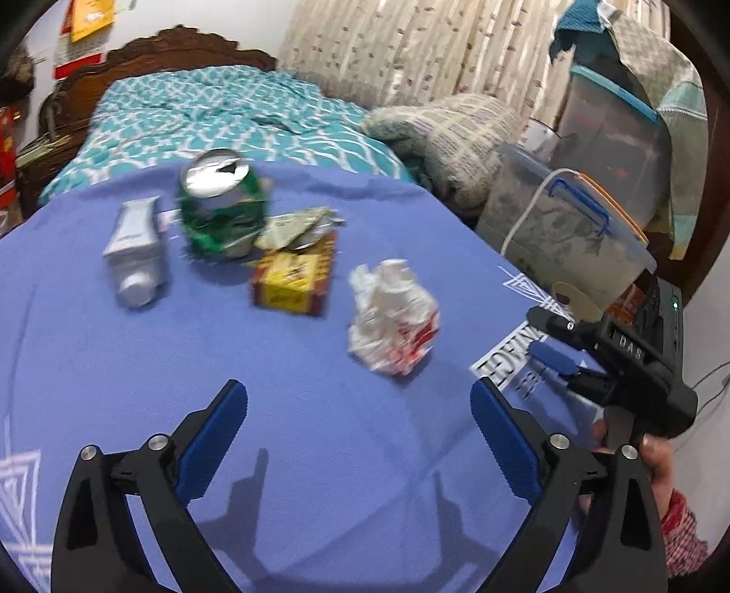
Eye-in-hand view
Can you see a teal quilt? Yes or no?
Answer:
yes
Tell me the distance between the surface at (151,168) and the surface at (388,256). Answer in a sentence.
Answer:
The surface at (151,168) and the surface at (388,256) are 37.7 cm apart.
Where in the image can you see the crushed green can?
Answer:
(222,203)
